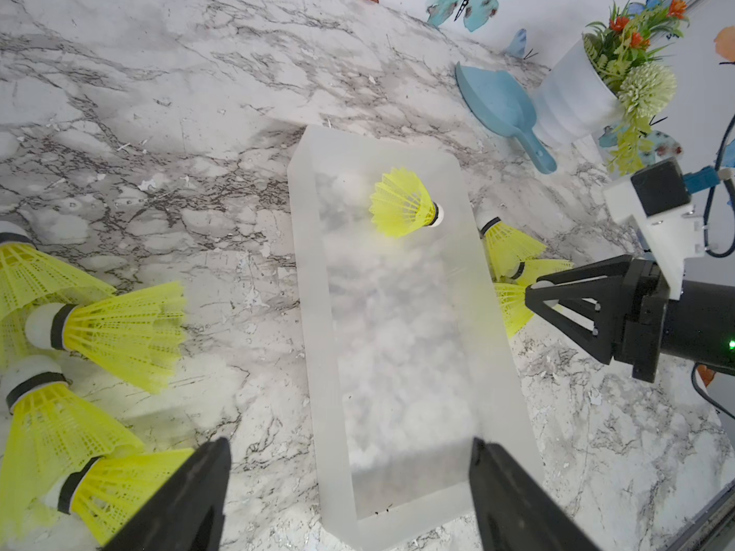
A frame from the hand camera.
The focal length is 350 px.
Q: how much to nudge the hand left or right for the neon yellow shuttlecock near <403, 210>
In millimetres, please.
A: right: 53
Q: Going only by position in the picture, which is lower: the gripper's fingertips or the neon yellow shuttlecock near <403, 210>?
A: the gripper's fingertips
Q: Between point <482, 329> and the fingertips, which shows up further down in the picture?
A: the fingertips
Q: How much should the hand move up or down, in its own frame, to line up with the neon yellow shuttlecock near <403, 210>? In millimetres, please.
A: down: 26
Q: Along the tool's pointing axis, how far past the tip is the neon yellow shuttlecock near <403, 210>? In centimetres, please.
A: 25.3
